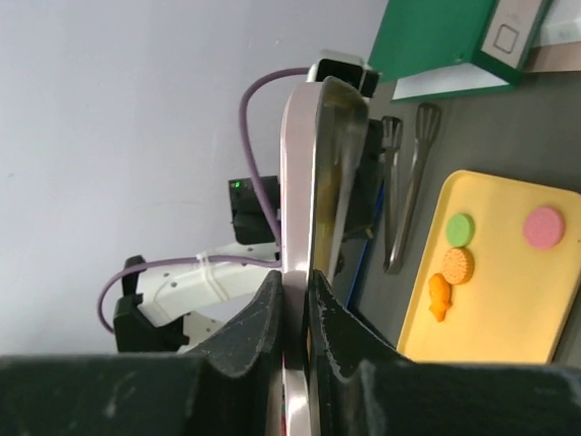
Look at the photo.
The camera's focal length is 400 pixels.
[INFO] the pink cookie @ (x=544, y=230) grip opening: 4.1 centimetres
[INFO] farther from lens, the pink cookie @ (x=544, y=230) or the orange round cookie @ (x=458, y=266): the orange round cookie
